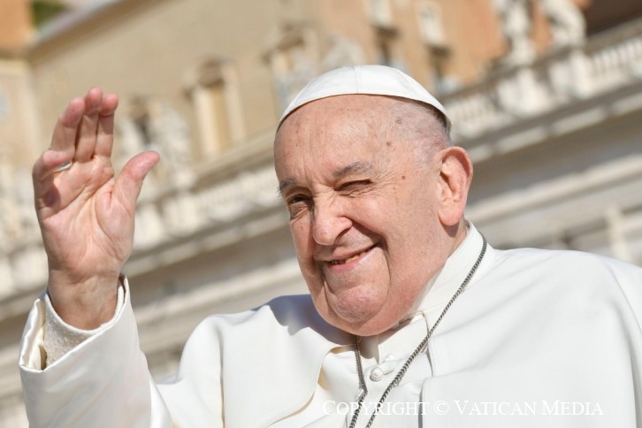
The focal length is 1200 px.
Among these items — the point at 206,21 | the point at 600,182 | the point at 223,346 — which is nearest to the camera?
the point at 223,346

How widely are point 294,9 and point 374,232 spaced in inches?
808

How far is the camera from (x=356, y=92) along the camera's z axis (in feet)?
9.86

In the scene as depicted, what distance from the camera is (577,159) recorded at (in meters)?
14.0

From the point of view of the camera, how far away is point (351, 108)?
296 centimetres

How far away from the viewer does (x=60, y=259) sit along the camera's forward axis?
272 centimetres

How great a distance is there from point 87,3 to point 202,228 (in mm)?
14371

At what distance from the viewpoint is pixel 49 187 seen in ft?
8.92

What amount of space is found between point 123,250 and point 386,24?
21853mm

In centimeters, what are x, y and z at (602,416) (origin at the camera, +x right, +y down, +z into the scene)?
(62, 44, 263)

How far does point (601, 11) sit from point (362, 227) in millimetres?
22127

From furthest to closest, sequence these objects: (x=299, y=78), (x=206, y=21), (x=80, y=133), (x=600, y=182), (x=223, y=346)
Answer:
(x=206, y=21), (x=299, y=78), (x=600, y=182), (x=223, y=346), (x=80, y=133)

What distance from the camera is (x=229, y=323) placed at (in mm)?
3310

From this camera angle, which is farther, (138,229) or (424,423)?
(138,229)

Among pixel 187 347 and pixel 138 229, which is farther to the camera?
pixel 138 229

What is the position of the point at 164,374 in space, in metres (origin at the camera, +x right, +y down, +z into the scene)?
(-2.40, 2.45, 18.32)

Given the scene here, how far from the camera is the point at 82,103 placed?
2.63 m

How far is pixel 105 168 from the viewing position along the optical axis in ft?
9.18

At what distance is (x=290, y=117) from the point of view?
3.03m

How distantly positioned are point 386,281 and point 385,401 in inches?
11.4

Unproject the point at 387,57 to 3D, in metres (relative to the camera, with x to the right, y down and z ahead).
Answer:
(1.34, -3.16, 24.12)

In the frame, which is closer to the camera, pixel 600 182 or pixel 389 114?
pixel 389 114

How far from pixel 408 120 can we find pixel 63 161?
86cm
